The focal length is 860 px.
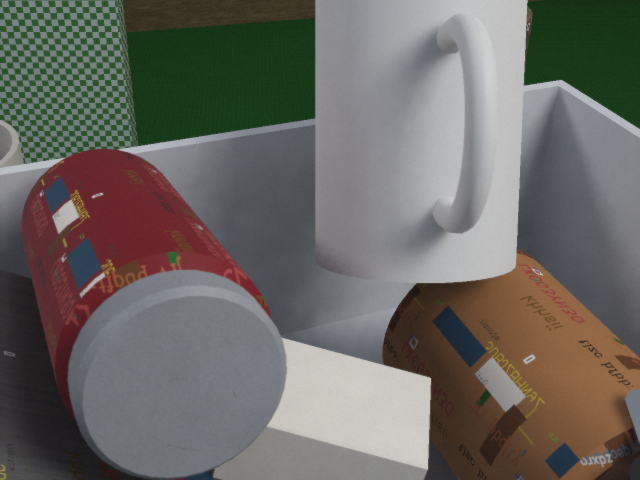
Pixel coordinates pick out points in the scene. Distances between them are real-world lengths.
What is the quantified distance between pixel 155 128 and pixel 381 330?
241.3 cm

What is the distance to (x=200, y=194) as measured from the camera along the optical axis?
380 mm

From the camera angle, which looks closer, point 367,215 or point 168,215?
point 168,215

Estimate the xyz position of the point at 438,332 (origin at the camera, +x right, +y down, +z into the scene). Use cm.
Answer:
(4.7, 3.7, 33.9)

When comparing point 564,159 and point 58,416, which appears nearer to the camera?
point 58,416

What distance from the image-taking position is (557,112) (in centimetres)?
43.1

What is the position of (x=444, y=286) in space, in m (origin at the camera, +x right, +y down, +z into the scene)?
(0.051, 0.019, 0.349)

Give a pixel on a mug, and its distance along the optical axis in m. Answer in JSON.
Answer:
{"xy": [418, 137], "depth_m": 0.290}

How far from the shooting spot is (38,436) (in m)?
0.247

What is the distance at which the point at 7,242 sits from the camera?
14.03 inches

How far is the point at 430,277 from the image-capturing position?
0.981 feet

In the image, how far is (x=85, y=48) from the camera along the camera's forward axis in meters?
1.873

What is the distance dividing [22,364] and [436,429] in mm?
157

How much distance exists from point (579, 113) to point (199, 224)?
8.86 inches

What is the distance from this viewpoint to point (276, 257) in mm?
415

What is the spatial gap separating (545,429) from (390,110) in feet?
0.393

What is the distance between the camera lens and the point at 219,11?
3544mm
